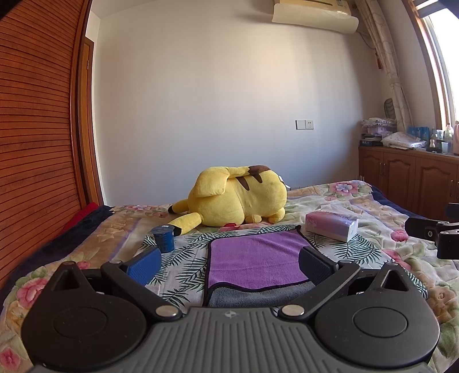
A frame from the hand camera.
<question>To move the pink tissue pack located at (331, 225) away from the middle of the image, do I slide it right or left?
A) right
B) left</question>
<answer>A) right</answer>
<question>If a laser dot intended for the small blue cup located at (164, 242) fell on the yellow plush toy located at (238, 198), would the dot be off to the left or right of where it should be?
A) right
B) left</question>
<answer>A) right</answer>
